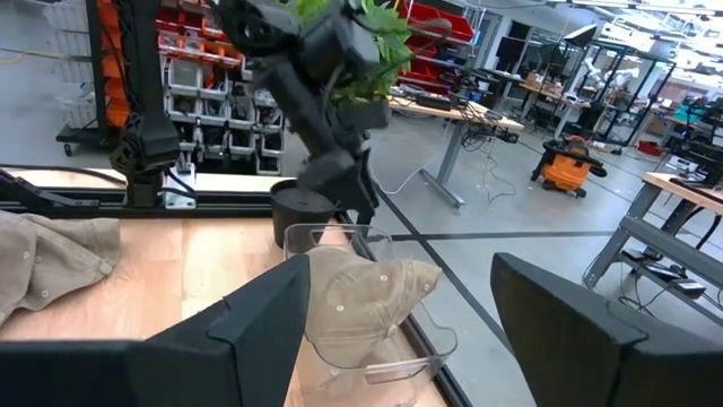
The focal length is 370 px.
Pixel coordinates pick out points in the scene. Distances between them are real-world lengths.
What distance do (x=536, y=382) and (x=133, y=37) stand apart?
2.052 feet

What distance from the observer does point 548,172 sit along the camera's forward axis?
3.756m

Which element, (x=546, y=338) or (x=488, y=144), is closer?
(x=546, y=338)

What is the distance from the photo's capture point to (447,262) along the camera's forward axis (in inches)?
87.72

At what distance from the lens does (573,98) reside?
495.8 cm

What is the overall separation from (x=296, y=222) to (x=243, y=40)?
30.0cm

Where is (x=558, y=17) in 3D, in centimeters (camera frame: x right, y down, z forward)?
(271.2, -259.5, 499.9)

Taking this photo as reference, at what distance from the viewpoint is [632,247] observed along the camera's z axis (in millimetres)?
2398

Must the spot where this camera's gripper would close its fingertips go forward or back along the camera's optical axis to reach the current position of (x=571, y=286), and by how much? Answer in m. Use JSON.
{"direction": "back", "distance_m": 0.029}

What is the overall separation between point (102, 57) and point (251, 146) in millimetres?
1087

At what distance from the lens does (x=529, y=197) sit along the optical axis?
3.503m

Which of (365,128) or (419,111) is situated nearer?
(365,128)

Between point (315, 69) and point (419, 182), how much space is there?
9.602 feet

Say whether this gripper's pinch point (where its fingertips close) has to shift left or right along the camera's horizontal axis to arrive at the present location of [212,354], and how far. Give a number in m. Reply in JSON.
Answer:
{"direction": "left", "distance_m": 0.033}

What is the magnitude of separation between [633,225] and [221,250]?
2.408 m

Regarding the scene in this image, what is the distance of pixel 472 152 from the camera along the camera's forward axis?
172.30 inches

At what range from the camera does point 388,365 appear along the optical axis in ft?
1.188

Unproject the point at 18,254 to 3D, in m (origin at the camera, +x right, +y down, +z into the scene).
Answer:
(-0.414, 0.060, 0.433)

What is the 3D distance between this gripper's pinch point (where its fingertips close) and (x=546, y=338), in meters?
0.044

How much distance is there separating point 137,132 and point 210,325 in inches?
23.81

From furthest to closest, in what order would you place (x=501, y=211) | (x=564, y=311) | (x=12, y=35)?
(x=12, y=35) → (x=501, y=211) → (x=564, y=311)

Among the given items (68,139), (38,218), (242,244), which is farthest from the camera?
(68,139)

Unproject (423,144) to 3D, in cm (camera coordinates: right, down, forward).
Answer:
(69.9, -70.6, 424.8)

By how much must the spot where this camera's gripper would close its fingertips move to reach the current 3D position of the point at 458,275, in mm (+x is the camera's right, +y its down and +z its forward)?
(546, 394, 2023)

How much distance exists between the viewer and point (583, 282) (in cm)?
238.5

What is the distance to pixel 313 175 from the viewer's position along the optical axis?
1.213ft

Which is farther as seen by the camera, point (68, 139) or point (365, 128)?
point (68, 139)
